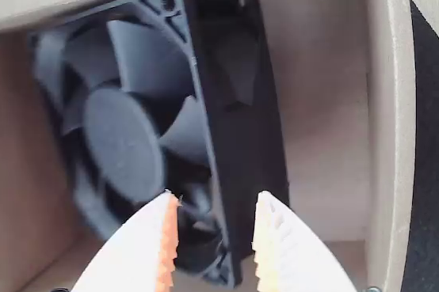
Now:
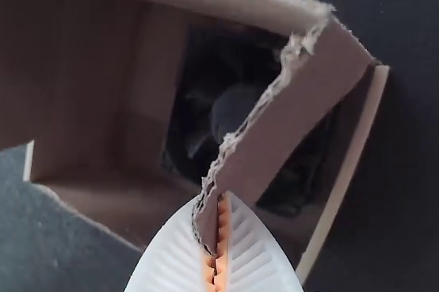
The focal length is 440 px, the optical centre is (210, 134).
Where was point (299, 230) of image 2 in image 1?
[339, 227]
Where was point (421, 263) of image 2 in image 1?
out of view
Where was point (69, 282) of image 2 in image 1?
out of view
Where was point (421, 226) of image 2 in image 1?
out of view
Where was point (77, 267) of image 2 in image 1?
out of view
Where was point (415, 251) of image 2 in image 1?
out of view
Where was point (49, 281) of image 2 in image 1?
out of view
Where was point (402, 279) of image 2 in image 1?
out of view
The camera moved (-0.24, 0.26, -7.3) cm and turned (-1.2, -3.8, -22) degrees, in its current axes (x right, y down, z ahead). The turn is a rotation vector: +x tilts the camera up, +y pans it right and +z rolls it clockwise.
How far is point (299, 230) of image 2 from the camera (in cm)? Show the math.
Same point in image 1: (339, 227)
Lens distortion: too large to triangulate
Estimated depth ≈ 27.7 cm
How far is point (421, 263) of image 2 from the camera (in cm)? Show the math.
Same point in image 1: out of view, so can't triangulate
Estimated depth ≈ 24.4 cm
